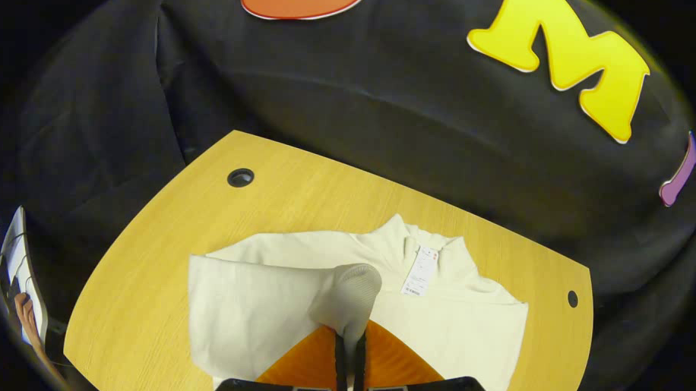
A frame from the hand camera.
Prompt: Please tell me the depth of the cream garment near (462,323) as seen from the camera. In millimetres, please.
Response: 295

Prompt: Work out how far the point at (400,263) is from the camera's viewpoint. In millimetres, please.
Response: 370

Prompt: Does the point at (156,264) lie farther from the camera than the point at (229,309)?
Response: yes

Prompt: Let me know the depth of the point at (397,350). In millimetres, please.
Response: 92

Prompt: From the camera, how far is the point at (339,345)? In millimetres, please.
Response: 99

